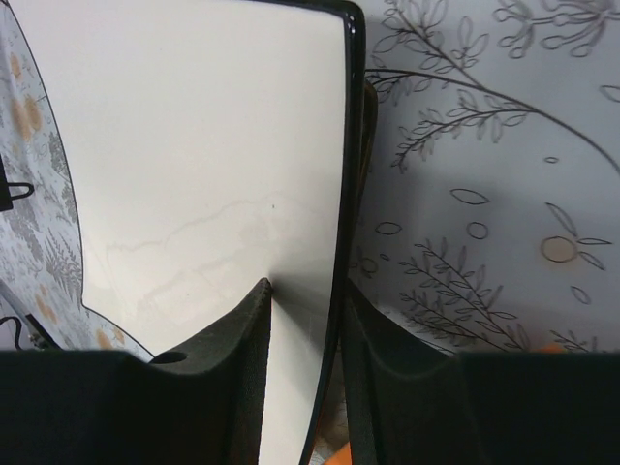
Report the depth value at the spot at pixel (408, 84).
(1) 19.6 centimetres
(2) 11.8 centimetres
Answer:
(2) 11.8 centimetres
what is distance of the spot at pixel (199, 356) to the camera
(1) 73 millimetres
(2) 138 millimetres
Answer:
(1) 73 millimetres
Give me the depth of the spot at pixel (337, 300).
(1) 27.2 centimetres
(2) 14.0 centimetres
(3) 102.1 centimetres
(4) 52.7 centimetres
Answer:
(2) 14.0 centimetres
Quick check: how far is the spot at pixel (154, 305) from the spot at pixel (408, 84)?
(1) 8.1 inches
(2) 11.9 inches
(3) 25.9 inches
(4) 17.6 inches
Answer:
(1) 8.1 inches
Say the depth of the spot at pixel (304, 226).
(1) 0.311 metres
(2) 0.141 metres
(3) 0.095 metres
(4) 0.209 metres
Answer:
(2) 0.141 metres
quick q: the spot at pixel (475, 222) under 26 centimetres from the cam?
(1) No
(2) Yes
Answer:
(2) Yes
